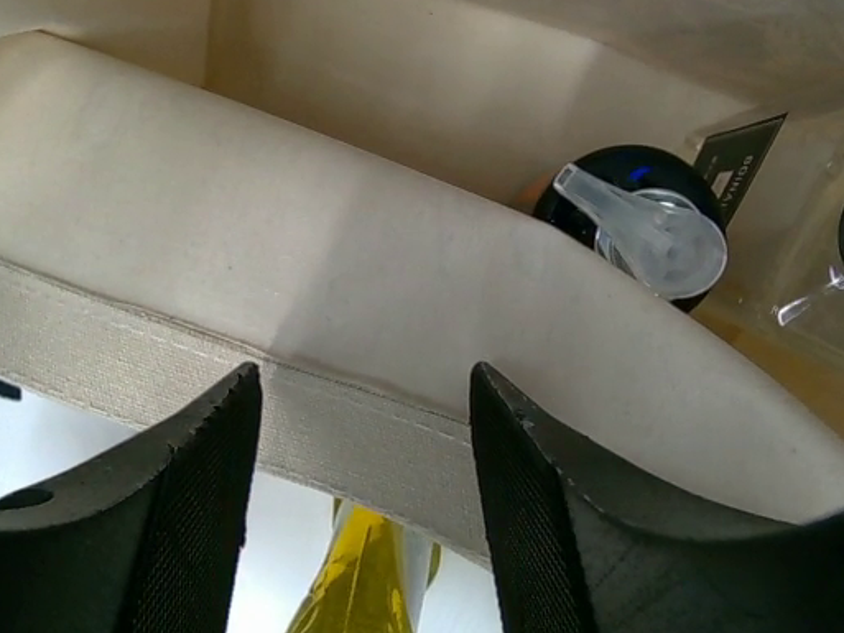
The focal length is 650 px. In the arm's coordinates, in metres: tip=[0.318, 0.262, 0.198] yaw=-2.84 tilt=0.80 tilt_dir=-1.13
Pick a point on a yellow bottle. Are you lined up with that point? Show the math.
Yellow bottle: at (356, 622)
Where the gripper would land, going straight down: (363, 370)
Error right in the picture ≈ -0.008 m
Error up in the picture ≈ -0.094 m
Picture right, in the arm's axes = (cos(yaw), sin(yaw)) = (cos(-2.84), sin(-2.84)) = (-0.955, -0.297)
Picture up, in the arm's axes = (-sin(yaw), cos(yaw)) = (0.297, -0.955)
Move = error right · picture right + error up · picture up = -0.008 · (-0.955, -0.297) + (-0.094) · (0.297, -0.955) = (-0.020, 0.092) m
Target = tip + move = (0.318, 0.262) + (-0.020, 0.092) = (0.298, 0.354) m
Length of the move = √((-0.020)² + 0.092²) = 0.094 m
Lined up (within 0.02 m)? 0.094 ≥ 0.02, so no
